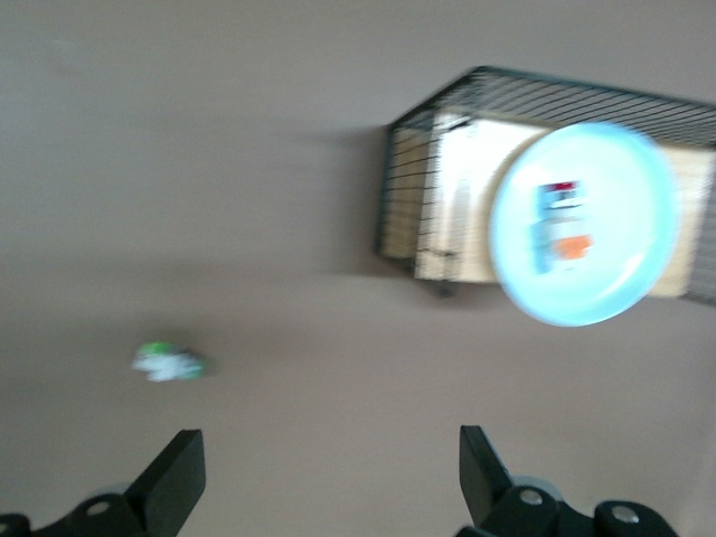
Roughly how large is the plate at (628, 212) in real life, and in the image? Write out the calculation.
Real size ≈ 18.3 cm
Edge pixels: (584, 123), (584, 324)
Apparent size = 324 - 123 = 201 px
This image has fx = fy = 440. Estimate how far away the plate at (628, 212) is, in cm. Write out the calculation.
Distance = focal length * real size / apparent size = 440 * 18.3 / 201 = 40.1 cm
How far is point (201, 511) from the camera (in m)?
0.575
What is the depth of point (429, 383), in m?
0.598
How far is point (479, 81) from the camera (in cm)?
30.7
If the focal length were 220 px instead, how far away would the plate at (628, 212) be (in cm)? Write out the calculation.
Distance = focal length * real size / apparent size = 220 * 18.3 / 201 = 20.0 cm
